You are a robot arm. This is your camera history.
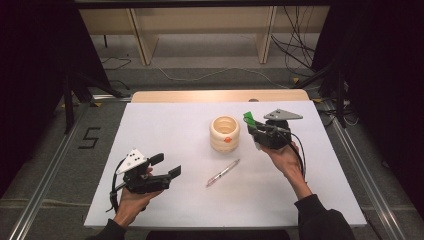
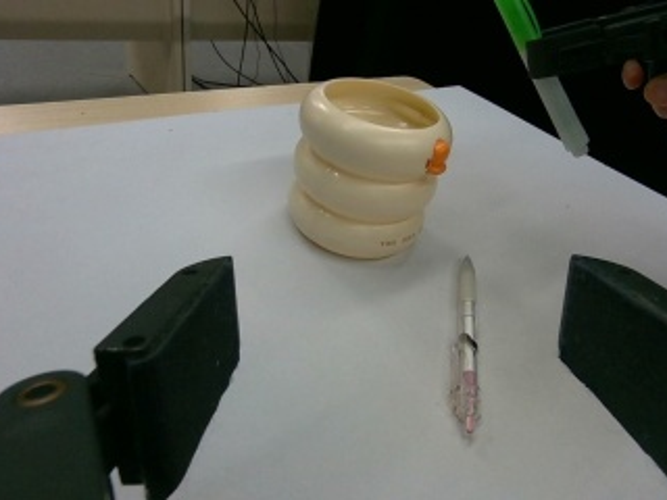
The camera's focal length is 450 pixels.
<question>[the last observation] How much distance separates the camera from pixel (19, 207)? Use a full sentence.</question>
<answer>The estimated depth of pixel (19, 207) from the camera is 30.4cm.</answer>
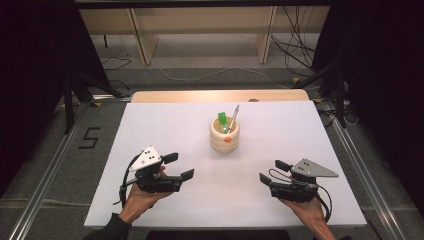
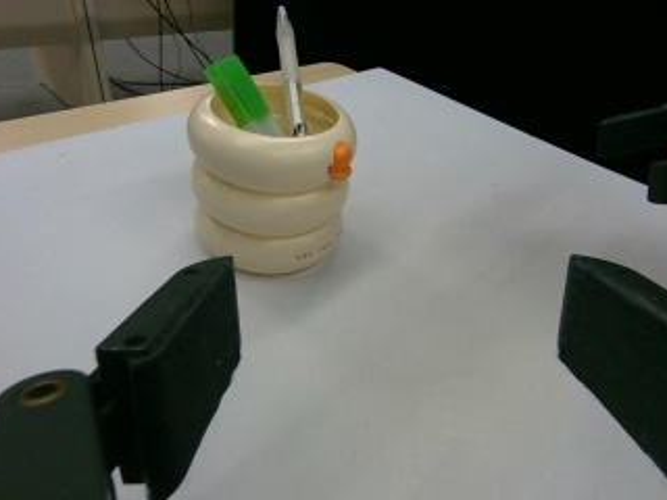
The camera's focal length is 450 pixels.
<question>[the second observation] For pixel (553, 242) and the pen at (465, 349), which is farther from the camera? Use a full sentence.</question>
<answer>Between the pen at (465, 349) and pixel (553, 242), the one that lies farther from the camera is pixel (553, 242).</answer>
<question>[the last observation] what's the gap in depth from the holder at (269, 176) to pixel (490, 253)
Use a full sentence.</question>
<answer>Subtracting the depth of the holder at (269, 176) from that of pixel (490, 253) gives 10.6cm.</answer>
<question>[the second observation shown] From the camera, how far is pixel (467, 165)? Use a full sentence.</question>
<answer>From the lens, pixel (467, 165) is about 47.3cm away.</answer>
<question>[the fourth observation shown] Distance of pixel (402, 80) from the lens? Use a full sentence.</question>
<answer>The distance between the lens and pixel (402, 80) is 65.5cm.</answer>
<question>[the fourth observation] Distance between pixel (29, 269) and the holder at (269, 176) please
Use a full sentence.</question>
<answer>In the real scene, pixel (29, 269) and the holder at (269, 176) are separated by 16.2cm, point to point.</answer>
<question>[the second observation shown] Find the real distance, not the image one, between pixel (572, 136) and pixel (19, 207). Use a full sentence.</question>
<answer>The Euclidean distance from pixel (572, 136) to pixel (19, 207) measures 35.9cm.</answer>
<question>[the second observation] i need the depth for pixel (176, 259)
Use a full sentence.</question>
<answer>Pixel (176, 259) appears at a camera distance of 29.0cm.</answer>
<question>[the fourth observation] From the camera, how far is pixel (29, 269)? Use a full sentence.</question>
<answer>The distance between the lens and pixel (29, 269) is 28.5cm.</answer>
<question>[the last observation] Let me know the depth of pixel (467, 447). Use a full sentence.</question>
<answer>As far as I can tell, pixel (467, 447) is 22.8cm from the camera.</answer>
